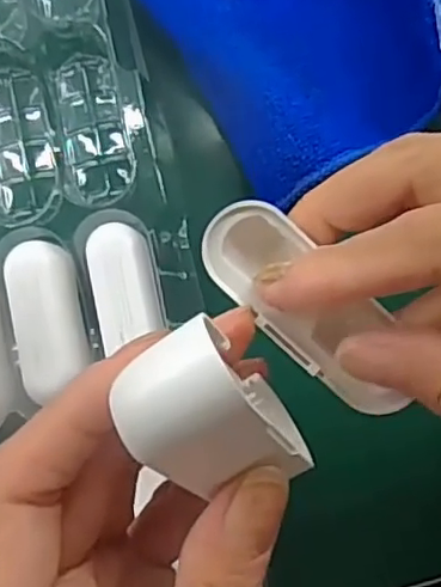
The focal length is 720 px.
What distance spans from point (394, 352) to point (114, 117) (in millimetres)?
185

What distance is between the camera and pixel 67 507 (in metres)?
0.169

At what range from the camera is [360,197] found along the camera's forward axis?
172 millimetres

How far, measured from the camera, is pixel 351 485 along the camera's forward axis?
1.102ft

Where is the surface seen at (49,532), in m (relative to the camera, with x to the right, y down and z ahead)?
(-0.037, 0.052, 0.162)

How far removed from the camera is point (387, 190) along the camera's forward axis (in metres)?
0.168

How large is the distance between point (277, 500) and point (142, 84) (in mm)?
202

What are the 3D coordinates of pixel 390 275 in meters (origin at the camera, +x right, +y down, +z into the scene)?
(0.036, -0.004, 0.152)

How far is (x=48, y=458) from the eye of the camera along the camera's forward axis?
6.19 inches

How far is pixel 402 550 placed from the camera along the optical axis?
32.5 cm

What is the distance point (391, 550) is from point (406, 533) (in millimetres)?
10

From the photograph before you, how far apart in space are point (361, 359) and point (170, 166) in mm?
163

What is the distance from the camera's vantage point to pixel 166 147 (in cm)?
30.5

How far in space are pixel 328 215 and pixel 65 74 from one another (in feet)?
0.559

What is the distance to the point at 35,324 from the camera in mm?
269

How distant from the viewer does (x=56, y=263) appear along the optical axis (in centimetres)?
27.3

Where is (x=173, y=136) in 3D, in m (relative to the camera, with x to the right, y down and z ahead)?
(-0.020, -0.068, 0.306)
